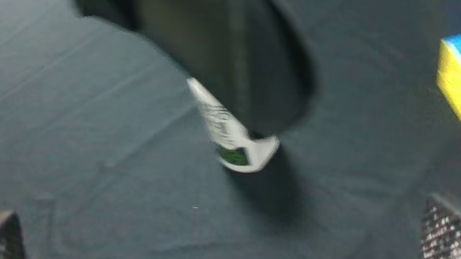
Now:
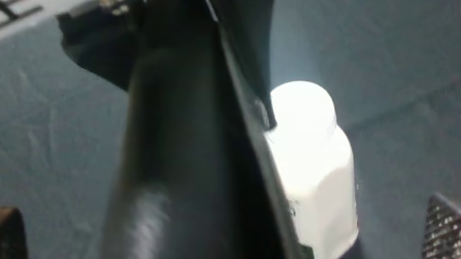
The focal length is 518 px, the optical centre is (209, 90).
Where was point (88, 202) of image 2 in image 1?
[43, 177]
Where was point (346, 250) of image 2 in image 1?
[270, 157]
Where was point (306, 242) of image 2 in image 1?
[238, 146]
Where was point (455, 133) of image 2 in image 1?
[332, 52]
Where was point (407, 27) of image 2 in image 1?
out of view
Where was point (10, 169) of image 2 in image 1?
out of view
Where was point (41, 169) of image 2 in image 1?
out of view
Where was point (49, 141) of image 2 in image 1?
out of view
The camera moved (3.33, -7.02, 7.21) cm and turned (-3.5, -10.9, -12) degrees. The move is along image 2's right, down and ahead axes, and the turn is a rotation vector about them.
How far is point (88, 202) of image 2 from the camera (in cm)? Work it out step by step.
In image 1: (43, 177)
Lens distortion: small
With the camera's turn undone = (43, 177) rotated by (3.5, 10.9, 12) degrees = (136, 117)
Shift in y = 117 - 202 = -85 px
Pixels from centre = 117 - 90 = 27 px
Depth = (focal length × move down - pixels from centre × move ahead) / shift = (518 × (-7.02) - 27 × 7.21) / (-85) = (-3636.36 - 194.67) / (-85) = -3831.03 / (-85) = 45.1 cm
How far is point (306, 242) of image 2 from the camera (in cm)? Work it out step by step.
In image 1: (238, 146)
Lens distortion: small
With the camera's turn undone = (238, 146) rotated by (3.5, 10.9, 12) degrees = (329, 131)
Shift in y = 131 - 242 = -111 px
Pixels from centre = 131 - 90 = 41 px
Depth = (focal length × move down - pixels from centre × move ahead) / shift = (518 × (-7.02) - 41 × 7.21) / (-111) = (-3636.36 - 295.61) / (-111) = -3931.97 / (-111) = 35.4 cm
